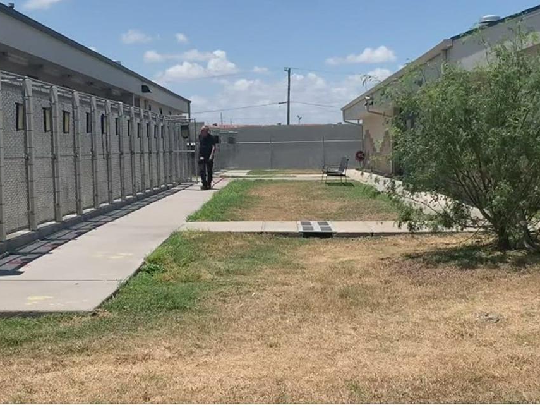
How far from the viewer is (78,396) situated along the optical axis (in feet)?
14.4

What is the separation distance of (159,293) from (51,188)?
5359 millimetres

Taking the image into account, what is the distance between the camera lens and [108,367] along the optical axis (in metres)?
4.94

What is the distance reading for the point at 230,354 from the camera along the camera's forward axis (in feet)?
17.3

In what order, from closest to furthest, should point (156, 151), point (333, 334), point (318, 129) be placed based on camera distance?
point (333, 334), point (156, 151), point (318, 129)

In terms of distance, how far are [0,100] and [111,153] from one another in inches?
248

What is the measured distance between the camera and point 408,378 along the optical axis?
4.62 metres

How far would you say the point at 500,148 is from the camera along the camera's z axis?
28.4ft

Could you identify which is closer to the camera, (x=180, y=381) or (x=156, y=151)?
(x=180, y=381)

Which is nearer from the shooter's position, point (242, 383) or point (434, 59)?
point (242, 383)

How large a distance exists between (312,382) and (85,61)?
771 inches

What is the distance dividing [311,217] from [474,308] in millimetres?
8245

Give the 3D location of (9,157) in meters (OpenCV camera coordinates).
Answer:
(-3.55, -0.62, 9.96)

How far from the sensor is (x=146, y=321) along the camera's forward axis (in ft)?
20.4

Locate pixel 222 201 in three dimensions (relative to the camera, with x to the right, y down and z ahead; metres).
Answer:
(-1.16, -0.02, 17.52)

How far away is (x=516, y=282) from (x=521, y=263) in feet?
3.69

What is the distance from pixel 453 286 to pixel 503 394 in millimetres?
3282

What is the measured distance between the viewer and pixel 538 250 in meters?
9.33

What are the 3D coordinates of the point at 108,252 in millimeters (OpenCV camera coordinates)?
(-2166, 671, 9808)

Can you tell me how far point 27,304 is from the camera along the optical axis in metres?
6.71

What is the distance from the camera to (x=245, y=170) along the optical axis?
42.9 meters

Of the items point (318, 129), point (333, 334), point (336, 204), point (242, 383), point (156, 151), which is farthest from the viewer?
point (318, 129)

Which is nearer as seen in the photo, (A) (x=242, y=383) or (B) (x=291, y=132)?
(A) (x=242, y=383)
